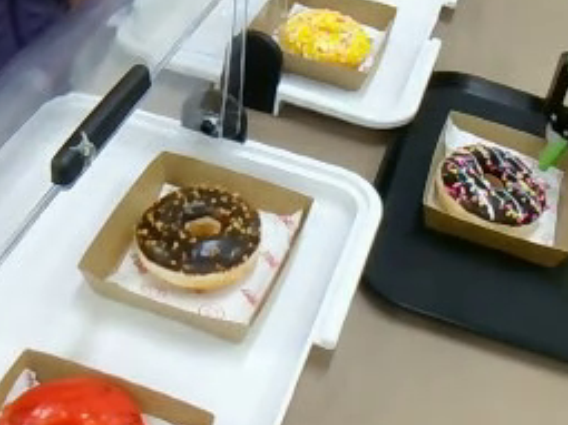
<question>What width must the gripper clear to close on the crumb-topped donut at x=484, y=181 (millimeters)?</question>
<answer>Maybe 97 mm.</answer>
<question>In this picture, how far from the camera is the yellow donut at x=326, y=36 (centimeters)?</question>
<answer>78.2 cm.</answer>
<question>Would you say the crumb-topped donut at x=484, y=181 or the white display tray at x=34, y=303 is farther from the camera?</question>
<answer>The crumb-topped donut, by depth.</answer>
